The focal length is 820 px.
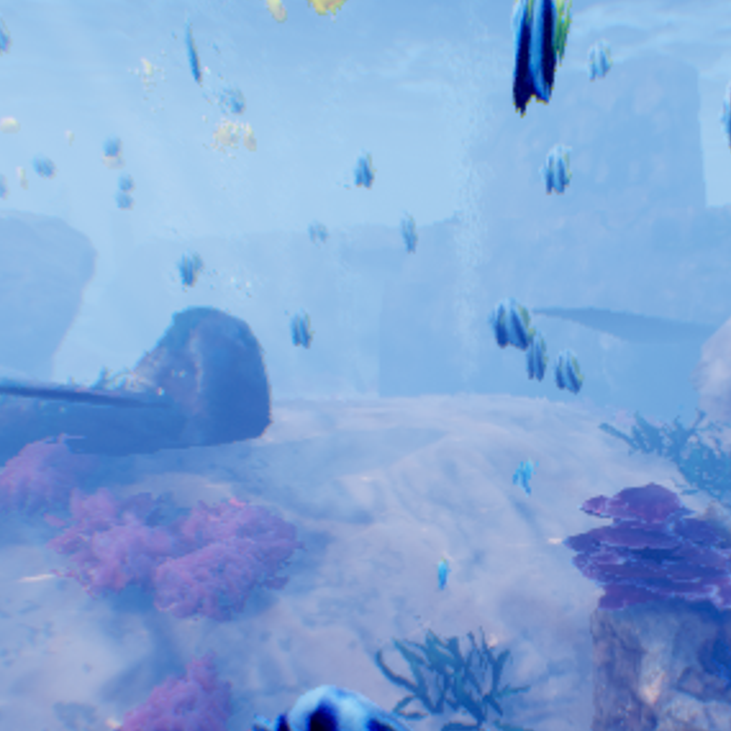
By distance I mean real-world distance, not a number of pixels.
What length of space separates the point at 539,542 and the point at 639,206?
58.3 ft

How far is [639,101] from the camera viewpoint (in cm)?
2696

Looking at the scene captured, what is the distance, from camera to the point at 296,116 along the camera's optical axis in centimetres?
5588

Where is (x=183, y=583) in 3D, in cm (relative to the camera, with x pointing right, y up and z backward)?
(-223, -283, -1082)

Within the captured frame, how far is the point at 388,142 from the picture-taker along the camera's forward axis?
67049 mm

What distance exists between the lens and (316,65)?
131 feet

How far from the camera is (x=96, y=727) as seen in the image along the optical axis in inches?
364

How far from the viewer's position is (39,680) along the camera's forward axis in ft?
32.1

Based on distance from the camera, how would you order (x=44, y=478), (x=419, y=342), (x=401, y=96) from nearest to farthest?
1. (x=44, y=478)
2. (x=419, y=342)
3. (x=401, y=96)

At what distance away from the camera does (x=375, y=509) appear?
12280 millimetres

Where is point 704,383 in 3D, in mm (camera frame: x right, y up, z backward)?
(7028, -335, -16254)

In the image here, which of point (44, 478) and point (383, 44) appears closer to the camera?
point (44, 478)

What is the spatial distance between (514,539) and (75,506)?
5.97m

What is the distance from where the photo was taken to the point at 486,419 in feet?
49.8

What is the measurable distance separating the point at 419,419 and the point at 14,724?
8005 millimetres

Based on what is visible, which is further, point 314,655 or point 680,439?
point 680,439

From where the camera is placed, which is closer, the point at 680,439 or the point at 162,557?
the point at 162,557

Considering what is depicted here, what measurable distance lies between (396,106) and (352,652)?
43.7 metres

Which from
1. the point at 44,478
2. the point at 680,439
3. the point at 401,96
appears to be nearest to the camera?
the point at 44,478

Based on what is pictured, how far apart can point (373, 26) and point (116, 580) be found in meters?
26.5

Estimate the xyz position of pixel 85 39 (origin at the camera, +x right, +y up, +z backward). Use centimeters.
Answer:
(-1013, 1204, -3780)

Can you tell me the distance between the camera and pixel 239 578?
10957mm

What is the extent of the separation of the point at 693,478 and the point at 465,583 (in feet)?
14.5
